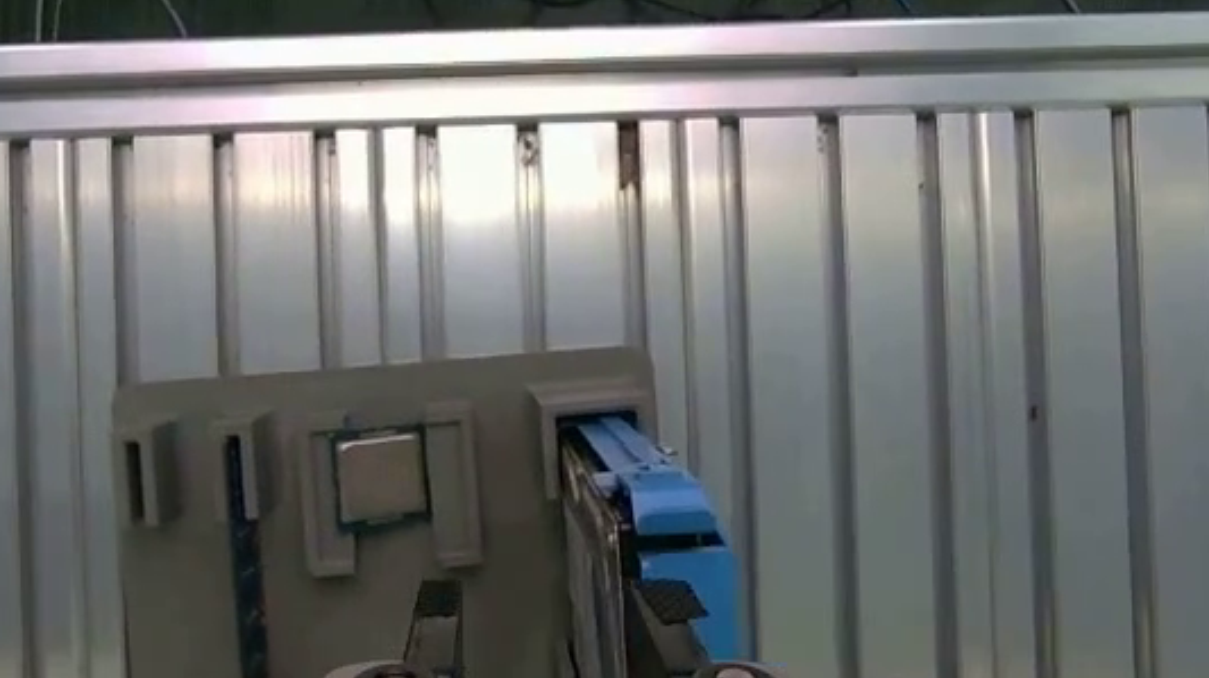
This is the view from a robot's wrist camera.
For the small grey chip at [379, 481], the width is three centimetres.
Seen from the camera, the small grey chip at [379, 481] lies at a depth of thirty-three centimetres.
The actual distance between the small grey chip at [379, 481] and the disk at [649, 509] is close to sixteen centimetres.
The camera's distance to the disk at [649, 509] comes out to nineteen centimetres.
